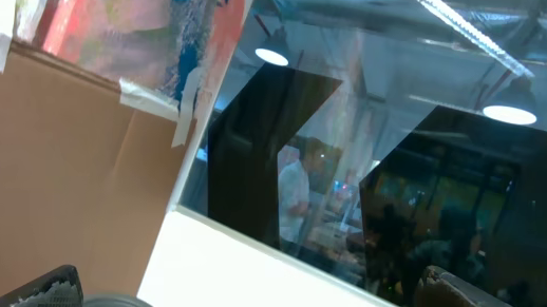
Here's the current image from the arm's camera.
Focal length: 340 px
Operator: Tell me whether the spot at (142, 185) is closer to the camera than the spot at (55, 69).
Robot: No
Operator: Tell me whether the spot at (414, 97) is closer to the camera than the spot at (78, 173).
Robot: No
Operator: Give the depth of the spot at (323, 298) relative to the camera. Report lengths in cm. Tell me briefly.
Robot: Looks like 72.3 cm.
Operator: Taking depth into account, what's the distance between the spot at (451, 99) and the spot at (166, 258)? Report lengths in cm. Tell me briefly.
Robot: Best guess: 74.1 cm.
Operator: Estimate depth: the spot at (451, 99). Report lengths in cm. Tell me briefly.
Robot: Estimated at 74.2 cm.
Operator: Estimate, in the real 3D scene, the distance from the spot at (78, 173) to the spot at (142, 185). Report lengths in cm. Answer in a sentence.
Robot: My estimate is 16.5 cm.
Operator: Compute the norm of the vector from the spot at (414, 97) to the spot at (55, 69). Report lengths in cm. Answer in a sentence.
Robot: I'd say 67.9 cm.
Operator: What depth does the camera see the spot at (166, 258) at? Report lengths in cm. Tell me briefly.
Robot: Looks like 82.2 cm.
